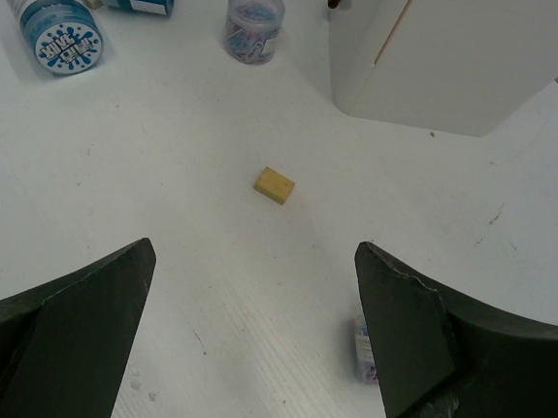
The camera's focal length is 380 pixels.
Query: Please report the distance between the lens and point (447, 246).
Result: The camera is 37.5cm from point (447, 246).
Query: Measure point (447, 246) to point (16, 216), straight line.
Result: Around 39.3cm, point to point.
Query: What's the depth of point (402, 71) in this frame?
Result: Somewhere near 35.0cm.
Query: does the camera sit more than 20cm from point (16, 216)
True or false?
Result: True.
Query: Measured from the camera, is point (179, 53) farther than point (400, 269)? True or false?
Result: True.
